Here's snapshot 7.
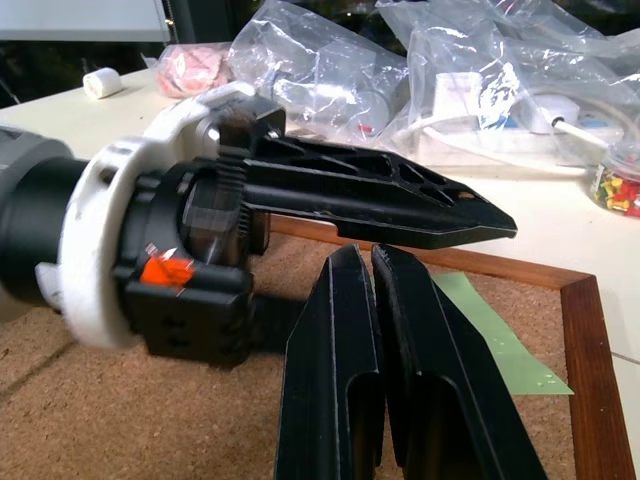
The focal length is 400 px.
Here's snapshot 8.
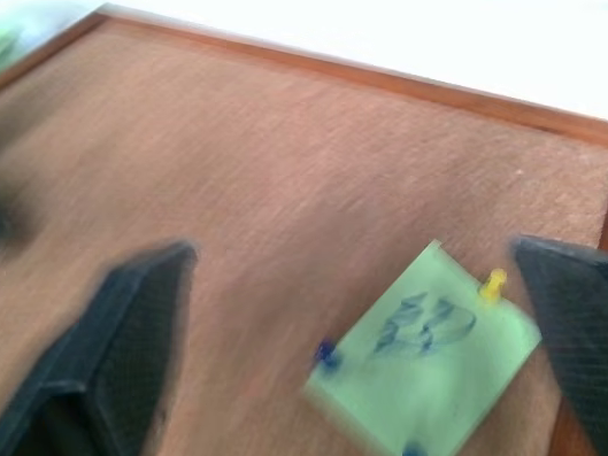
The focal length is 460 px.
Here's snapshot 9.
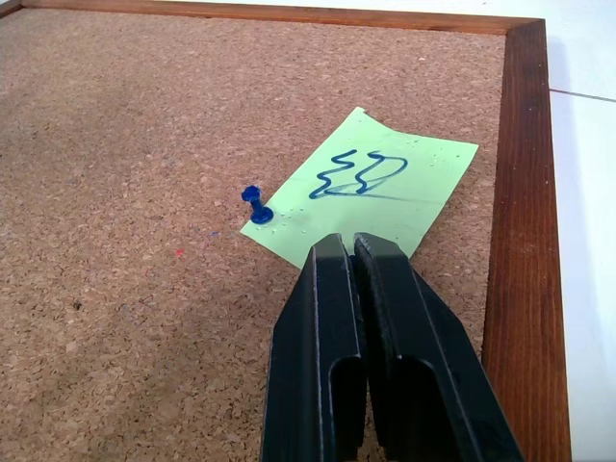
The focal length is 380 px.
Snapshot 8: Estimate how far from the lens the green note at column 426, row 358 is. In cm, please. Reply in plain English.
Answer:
Measured from the camera, the green note at column 426, row 358 is 16.4 centimetres away.
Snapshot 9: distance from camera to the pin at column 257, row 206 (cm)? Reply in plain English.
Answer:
Relative to the camera, the pin at column 257, row 206 sits at a depth of 12.7 centimetres.
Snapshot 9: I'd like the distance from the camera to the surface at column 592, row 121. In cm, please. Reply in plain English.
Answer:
From the lens, the surface at column 592, row 121 is about 17.0 centimetres away.
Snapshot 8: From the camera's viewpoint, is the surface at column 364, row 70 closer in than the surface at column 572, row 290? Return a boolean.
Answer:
false
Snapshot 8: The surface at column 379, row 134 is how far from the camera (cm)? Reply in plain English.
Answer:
The distance between the camera and the surface at column 379, row 134 comes out to 24.5 centimetres.
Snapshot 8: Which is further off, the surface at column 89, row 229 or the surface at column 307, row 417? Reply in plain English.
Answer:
Between the surface at column 89, row 229 and the surface at column 307, row 417, the object deeper in the scene is the surface at column 89, row 229.
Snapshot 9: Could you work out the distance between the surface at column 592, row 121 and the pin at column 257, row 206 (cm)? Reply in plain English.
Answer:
Between the surface at column 592, row 121 and the pin at column 257, row 206, the distance is 15.7 centimetres.
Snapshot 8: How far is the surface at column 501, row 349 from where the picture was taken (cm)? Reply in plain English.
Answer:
The image puts the surface at column 501, row 349 at a depth of 16.5 centimetres.
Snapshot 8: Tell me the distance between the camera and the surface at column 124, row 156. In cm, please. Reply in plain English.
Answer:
Relative to the camera, the surface at column 124, row 156 sits at a depth of 24.8 centimetres.
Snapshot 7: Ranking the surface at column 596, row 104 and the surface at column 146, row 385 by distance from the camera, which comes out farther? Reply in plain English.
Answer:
Measured from the camera, the farther of the surface at column 596, row 104 and the surface at column 146, row 385 is the surface at column 596, row 104.
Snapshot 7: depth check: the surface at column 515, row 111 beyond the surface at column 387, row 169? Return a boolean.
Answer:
true
